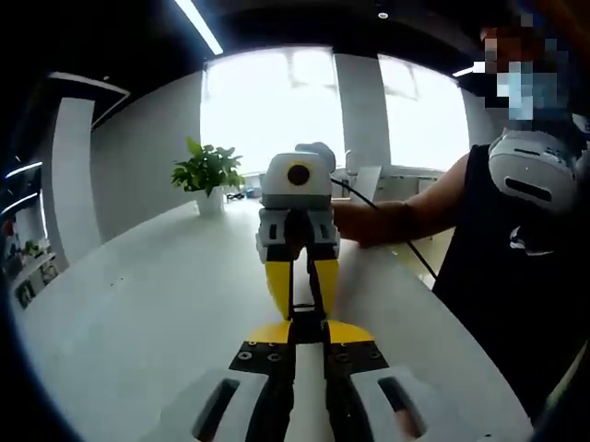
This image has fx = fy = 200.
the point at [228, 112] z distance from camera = 1.912 m
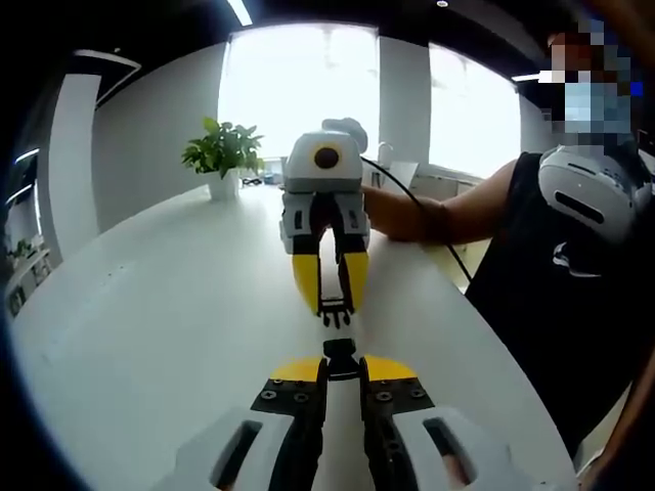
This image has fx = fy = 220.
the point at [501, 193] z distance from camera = 0.287 m
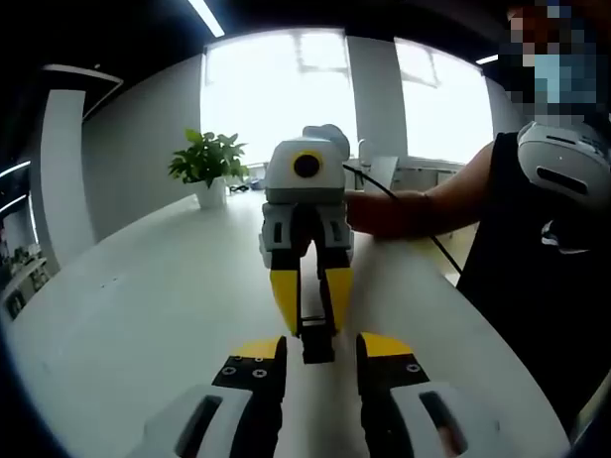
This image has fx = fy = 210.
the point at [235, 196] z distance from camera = 1.035 m
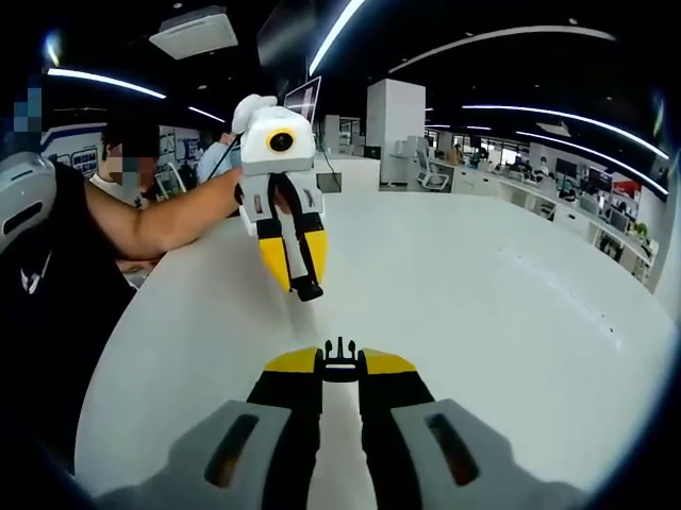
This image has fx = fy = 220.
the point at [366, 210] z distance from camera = 0.502 m
